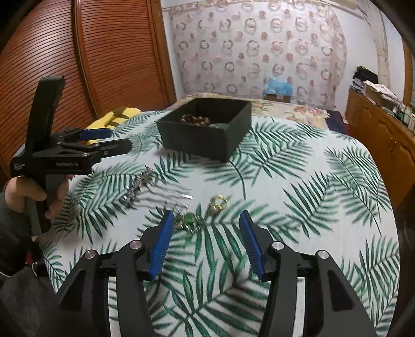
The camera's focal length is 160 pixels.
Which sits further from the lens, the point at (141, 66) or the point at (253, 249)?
point at (141, 66)

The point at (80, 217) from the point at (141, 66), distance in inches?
48.7

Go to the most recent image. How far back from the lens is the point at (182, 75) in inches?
79.5

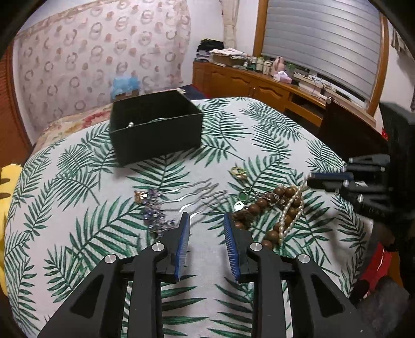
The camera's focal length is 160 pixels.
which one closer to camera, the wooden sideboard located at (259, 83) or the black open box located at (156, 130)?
black open box

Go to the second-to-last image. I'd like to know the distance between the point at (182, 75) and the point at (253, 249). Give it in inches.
98.0

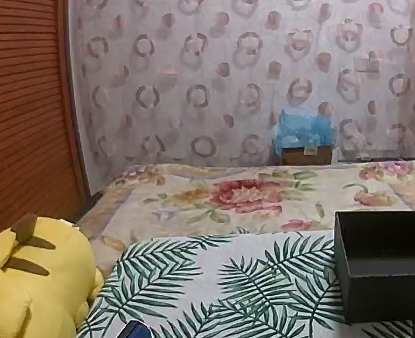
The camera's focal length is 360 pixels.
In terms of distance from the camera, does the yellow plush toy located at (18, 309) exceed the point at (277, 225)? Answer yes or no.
no

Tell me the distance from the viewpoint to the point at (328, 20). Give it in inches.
78.0

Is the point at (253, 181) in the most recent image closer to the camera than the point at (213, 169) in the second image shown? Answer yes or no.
no

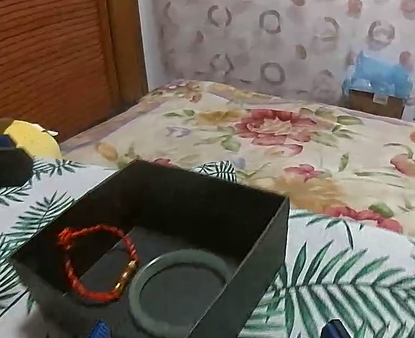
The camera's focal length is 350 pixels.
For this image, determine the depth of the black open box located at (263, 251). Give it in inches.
7.4

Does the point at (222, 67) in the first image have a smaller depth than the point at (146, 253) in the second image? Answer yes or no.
no

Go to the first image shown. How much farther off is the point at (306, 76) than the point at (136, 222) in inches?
47.5

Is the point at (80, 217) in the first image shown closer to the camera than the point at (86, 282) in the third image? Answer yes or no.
yes

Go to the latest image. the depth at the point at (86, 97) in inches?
49.2

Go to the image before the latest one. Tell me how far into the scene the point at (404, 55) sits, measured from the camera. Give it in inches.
76.2

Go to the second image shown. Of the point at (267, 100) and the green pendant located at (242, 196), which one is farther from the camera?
point at (267, 100)

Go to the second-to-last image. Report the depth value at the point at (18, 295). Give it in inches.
20.2

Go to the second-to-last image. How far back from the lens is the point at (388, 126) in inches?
81.9

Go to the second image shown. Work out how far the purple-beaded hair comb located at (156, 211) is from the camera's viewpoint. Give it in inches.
5.8

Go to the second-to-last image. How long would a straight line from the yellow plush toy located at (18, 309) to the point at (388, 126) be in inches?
87.1

